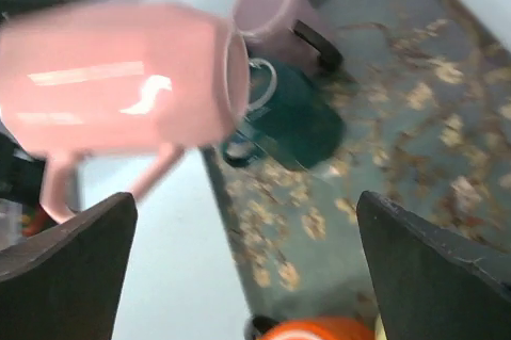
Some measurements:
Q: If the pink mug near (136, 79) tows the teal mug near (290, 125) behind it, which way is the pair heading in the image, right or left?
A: left
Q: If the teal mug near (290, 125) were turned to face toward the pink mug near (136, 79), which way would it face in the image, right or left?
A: left
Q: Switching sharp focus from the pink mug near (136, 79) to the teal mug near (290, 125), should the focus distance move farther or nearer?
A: farther
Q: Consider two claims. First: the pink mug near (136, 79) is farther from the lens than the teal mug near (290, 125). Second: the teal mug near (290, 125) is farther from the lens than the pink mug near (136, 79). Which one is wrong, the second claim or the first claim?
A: the first claim
